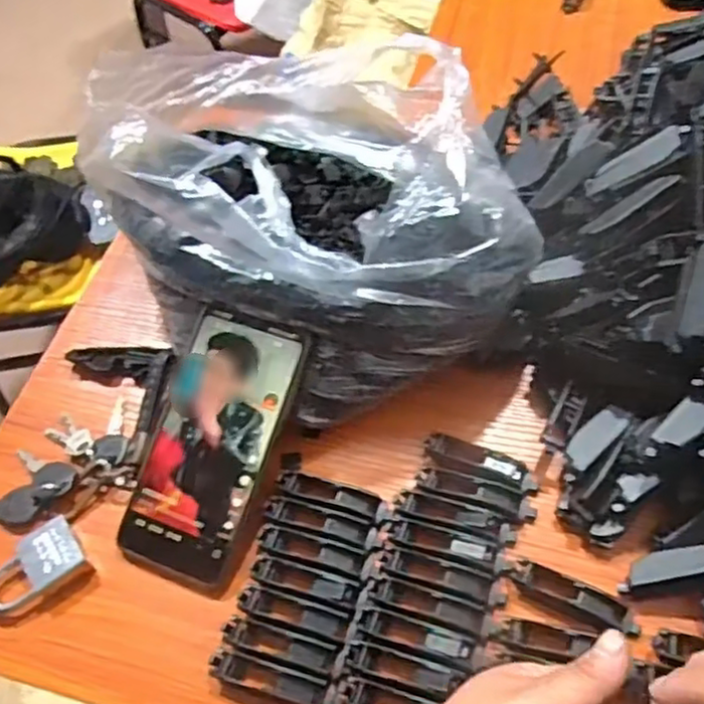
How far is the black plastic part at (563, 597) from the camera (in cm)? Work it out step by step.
Opposite edges: (504, 570), (638, 628)
Real span parallel to the image plane ≈ 8.3 cm
Span in pixels = √((638 - 504)² + (628 - 570)²) = 146 px
Focal length ≈ 700 px
Depth = focal length × real span / span in pixels = 700 × 8.3 / 146 = 39.8 cm
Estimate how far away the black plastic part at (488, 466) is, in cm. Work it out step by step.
Opposite edges: (424, 444), (537, 482)
Real span parallel to the image plane ≈ 7.6 cm
Span in pixels = √((537 - 424)² + (482 - 444)²) = 119 px
Depth = focal length × real span / span in pixels = 700 × 7.6 / 119 = 44.7 cm
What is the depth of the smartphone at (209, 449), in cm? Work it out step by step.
Opposite edges: (254, 322), (166, 575)
Real span parallel to the image plane ≈ 16.8 cm
Span in pixels = √((254 - 166)² + (575 - 322)²) = 268 px
Depth = focal length × real span / span in pixels = 700 × 16.8 / 268 = 43.9 cm
